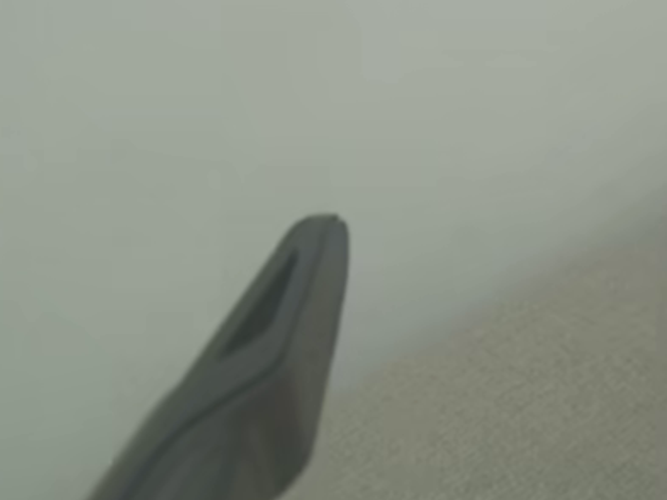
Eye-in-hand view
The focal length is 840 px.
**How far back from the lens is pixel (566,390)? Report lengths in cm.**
Approximately 36.3 centimeters.

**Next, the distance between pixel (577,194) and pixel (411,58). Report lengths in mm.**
Approximately 186 millimeters.

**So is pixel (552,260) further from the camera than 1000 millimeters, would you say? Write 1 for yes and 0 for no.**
0

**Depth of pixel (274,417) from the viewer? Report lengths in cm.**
Approximately 8.3 centimeters.

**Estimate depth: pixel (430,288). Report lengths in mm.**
Approximately 630 millimeters.

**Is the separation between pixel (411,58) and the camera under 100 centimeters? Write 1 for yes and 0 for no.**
1

